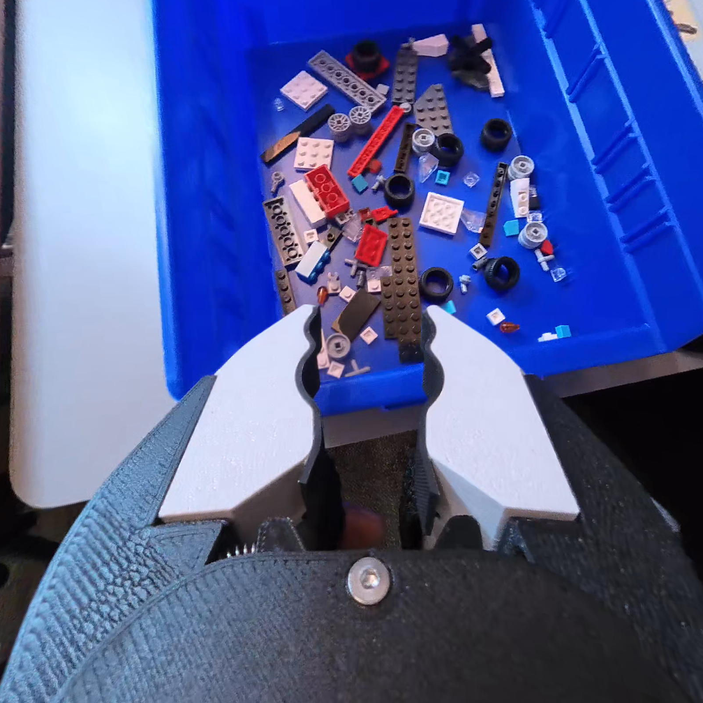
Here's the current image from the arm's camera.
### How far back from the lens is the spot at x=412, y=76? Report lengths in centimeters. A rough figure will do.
25 centimeters

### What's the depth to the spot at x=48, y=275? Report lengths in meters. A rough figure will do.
0.24 meters

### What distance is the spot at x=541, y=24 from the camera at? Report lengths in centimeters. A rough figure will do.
20 centimeters

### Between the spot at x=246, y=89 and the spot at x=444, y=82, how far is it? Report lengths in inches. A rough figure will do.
6 inches

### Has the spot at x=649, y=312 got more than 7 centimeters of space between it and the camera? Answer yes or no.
yes

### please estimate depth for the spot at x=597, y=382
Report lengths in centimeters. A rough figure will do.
21 centimeters

